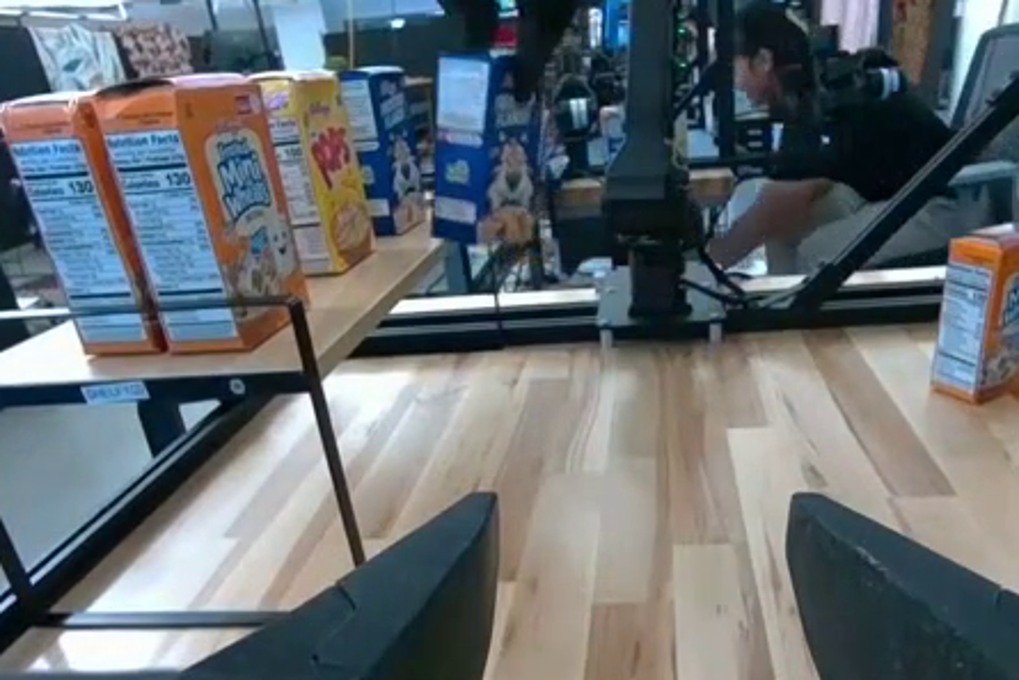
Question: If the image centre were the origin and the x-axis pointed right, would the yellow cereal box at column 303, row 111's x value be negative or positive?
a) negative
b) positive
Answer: a) negative

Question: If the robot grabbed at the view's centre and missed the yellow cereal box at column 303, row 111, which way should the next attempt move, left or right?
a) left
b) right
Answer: a) left

